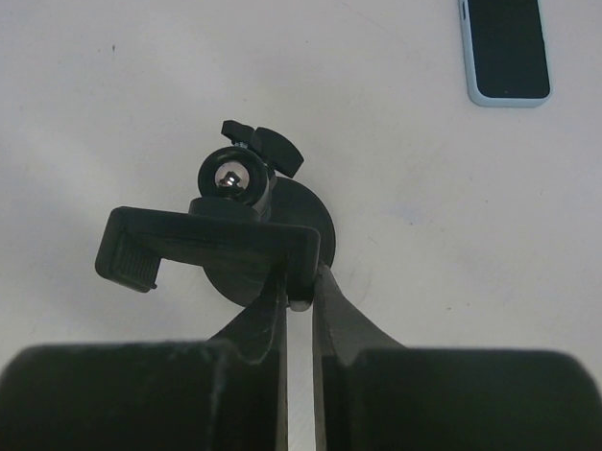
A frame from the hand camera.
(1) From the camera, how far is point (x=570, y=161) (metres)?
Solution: In this image, the depth of point (x=570, y=161) is roughly 0.335 metres.
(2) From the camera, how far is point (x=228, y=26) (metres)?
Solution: In this image, the depth of point (x=228, y=26) is roughly 0.357 metres.
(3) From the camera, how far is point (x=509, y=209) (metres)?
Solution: In this image, the depth of point (x=509, y=209) is roughly 0.325 metres.
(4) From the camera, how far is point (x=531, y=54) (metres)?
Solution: In this image, the depth of point (x=531, y=54) is roughly 0.344 metres.
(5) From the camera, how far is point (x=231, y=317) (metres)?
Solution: In this image, the depth of point (x=231, y=317) is roughly 0.303 metres.
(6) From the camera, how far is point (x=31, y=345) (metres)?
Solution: In this image, the depth of point (x=31, y=345) is roughly 0.297 metres.
